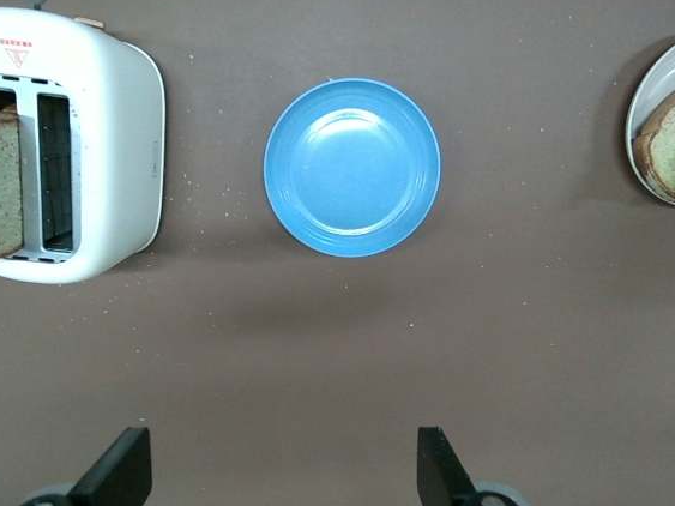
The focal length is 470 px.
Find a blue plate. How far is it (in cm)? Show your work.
Pixel: (351, 152)
Opposite edges: (351, 79), (351, 255)
Span in the image = 255 - 79 = 176 px
Physical span ≈ 19.6 cm
Depth = focal length * physical span / span in the image = 470 * 19.6 / 176 = 52.3 cm
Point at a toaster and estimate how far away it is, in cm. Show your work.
Pixel: (85, 90)
Opposite edges: (55, 13), (55, 282)
Span in the image = 282 - 13 = 269 px
Physical span ≈ 21.6 cm
Depth = focal length * physical span / span in the image = 470 * 21.6 / 269 = 37.7 cm
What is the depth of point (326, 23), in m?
0.505
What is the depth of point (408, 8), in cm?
50.3
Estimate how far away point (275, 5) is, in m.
0.499
